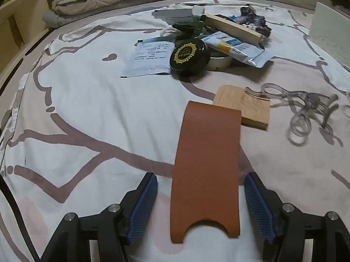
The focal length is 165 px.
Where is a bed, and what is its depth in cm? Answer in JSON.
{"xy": [94, 116], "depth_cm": 14.5}
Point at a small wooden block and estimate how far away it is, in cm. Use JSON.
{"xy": [251, 106], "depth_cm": 14.8}
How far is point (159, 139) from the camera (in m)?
0.135
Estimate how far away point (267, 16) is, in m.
0.350
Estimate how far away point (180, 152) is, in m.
0.116
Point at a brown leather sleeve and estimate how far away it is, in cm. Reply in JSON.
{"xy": [206, 170], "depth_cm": 10.9}
